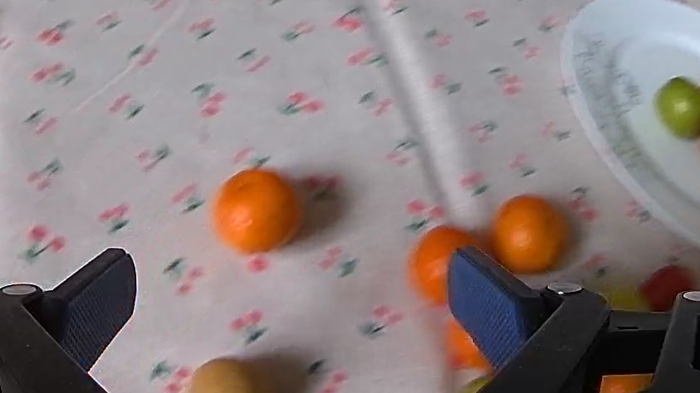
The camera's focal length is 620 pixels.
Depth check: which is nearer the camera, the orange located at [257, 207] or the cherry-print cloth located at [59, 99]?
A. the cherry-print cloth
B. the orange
B.
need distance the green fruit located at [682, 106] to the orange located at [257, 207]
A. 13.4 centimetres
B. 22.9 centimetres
B.
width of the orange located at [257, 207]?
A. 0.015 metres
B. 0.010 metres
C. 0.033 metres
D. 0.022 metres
C.
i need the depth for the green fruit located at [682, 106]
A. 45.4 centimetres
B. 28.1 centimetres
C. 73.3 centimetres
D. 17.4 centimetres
B.
